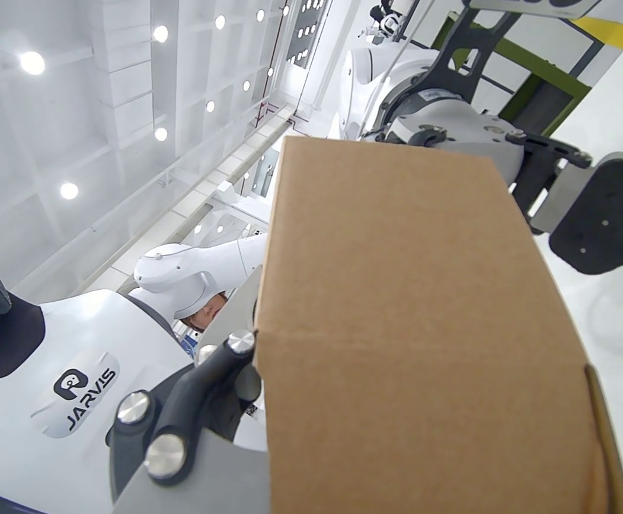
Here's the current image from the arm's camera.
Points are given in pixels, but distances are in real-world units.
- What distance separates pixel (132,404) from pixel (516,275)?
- 10.4 cm.
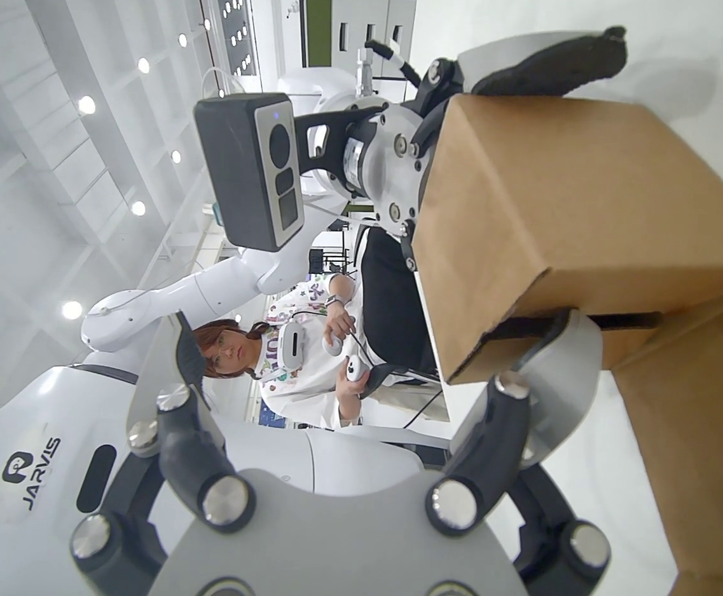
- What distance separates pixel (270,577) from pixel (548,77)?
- 15.7 cm.
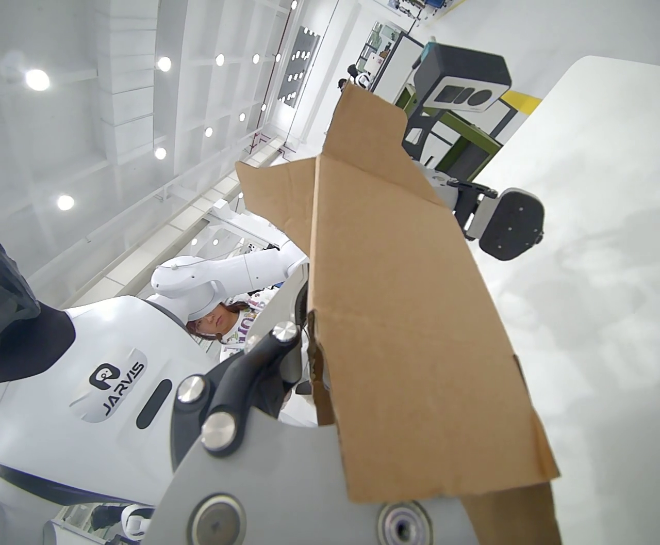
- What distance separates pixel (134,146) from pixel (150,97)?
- 91.4 cm.
